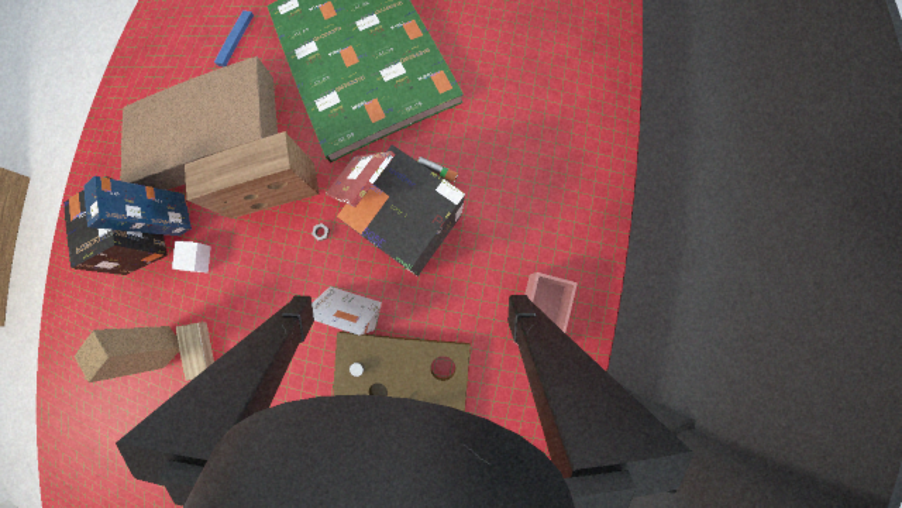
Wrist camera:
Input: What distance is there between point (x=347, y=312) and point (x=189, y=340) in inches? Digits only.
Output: 7.6
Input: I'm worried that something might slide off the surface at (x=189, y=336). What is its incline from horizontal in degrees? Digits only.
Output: 0
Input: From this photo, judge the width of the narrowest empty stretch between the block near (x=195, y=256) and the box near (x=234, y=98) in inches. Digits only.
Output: 2.9
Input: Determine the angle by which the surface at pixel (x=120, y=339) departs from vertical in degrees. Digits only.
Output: 0
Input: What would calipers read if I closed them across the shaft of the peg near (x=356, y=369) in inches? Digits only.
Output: 0.5
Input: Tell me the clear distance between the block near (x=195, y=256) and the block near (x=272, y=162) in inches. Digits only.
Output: 1.6
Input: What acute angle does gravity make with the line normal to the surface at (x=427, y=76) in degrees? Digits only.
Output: 0
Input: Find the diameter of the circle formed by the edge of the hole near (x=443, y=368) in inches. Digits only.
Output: 1.0
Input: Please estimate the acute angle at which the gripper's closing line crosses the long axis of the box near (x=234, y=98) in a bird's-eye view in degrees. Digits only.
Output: 12
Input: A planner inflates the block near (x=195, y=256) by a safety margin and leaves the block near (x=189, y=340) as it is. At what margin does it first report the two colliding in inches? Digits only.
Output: 2.2
